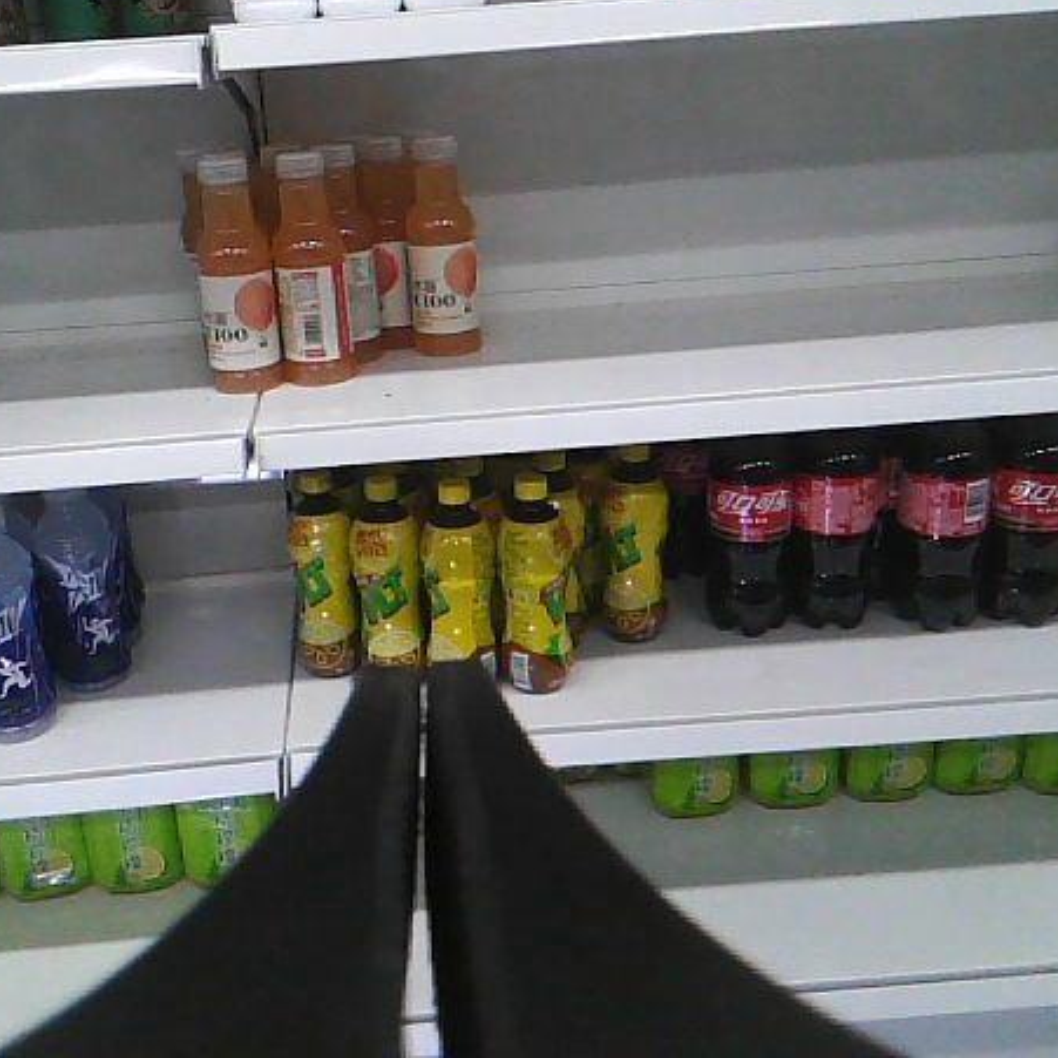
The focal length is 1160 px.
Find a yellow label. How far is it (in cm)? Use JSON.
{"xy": [385, 547], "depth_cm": 104.6}
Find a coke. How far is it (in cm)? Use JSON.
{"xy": [1038, 449], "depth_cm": 107.3}
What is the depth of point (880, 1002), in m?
1.052
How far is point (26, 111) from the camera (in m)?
1.146
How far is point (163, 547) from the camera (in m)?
1.330
